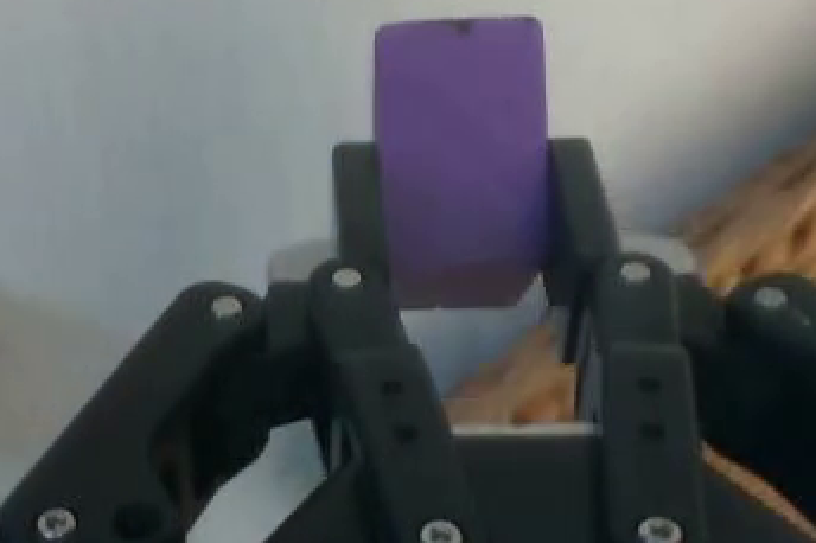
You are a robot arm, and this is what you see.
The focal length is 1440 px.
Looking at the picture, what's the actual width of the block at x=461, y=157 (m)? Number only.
0.025
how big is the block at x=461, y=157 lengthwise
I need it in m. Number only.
0.043
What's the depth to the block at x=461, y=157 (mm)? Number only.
213
